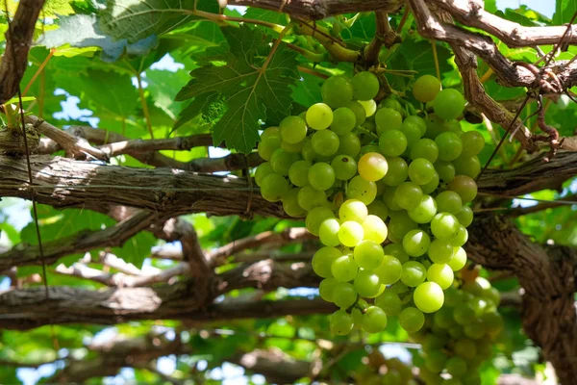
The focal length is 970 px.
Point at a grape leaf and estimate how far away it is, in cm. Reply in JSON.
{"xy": [244, 87], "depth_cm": 76.4}
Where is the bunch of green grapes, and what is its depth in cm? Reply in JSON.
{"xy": [378, 197], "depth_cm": 73.3}
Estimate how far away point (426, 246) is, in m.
0.702
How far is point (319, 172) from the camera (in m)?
0.693
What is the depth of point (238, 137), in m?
0.782
